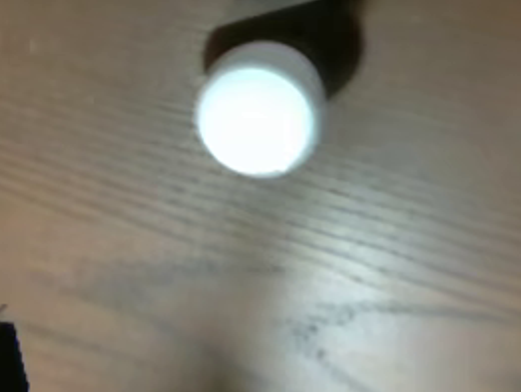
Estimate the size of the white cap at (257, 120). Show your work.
Real span ≈ 3.3 cm
Opposite edges: (246, 175), (273, 43)
Apparent span = √((273 − 246)² + (175 − 43)²) = 135 px
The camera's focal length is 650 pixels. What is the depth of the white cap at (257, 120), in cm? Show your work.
Depth = focal length × real span ÷ apparent span = 650 × 3.3 ÷ 135 = 15.9 cm
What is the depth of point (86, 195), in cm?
29.9
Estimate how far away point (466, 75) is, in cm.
26.0
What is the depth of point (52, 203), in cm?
30.3
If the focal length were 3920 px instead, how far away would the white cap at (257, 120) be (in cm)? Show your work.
Depth = focal length × real span ÷ apparent span = 3920 × 3.3 ÷ 135 = 95.8 cm
